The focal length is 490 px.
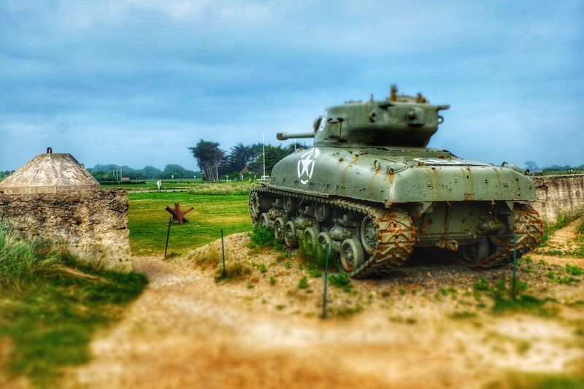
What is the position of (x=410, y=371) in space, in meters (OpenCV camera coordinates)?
(1.28, 1.91, 5.25)

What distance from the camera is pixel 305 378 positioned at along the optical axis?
509cm

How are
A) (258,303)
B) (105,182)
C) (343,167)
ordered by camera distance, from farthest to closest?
(105,182) → (343,167) → (258,303)

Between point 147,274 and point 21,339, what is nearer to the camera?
point 21,339

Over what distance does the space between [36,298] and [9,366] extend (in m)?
2.30

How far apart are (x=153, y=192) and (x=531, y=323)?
39.4 m

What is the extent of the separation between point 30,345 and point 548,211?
15408 millimetres

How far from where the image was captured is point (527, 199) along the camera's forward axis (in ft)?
30.3

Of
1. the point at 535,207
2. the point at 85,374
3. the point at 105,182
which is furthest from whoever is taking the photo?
the point at 105,182

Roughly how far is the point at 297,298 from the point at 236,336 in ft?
6.60

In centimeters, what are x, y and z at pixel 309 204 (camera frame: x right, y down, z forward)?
(42, 25, 1197)

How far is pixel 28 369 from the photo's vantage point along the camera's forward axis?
16.9 ft

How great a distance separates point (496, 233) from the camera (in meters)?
9.61

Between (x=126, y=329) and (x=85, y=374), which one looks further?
(x=126, y=329)

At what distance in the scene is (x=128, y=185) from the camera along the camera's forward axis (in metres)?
58.3

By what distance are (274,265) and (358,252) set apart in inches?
96.1

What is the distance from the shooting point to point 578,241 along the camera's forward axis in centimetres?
1372

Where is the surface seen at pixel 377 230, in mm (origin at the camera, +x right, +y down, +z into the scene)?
(1419, 597, 8117)

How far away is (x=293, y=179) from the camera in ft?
40.4

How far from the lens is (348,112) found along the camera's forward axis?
10.8 metres

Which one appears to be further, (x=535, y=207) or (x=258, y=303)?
(x=535, y=207)

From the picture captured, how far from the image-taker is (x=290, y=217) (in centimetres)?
1302

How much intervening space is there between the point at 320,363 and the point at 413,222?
13.8 ft
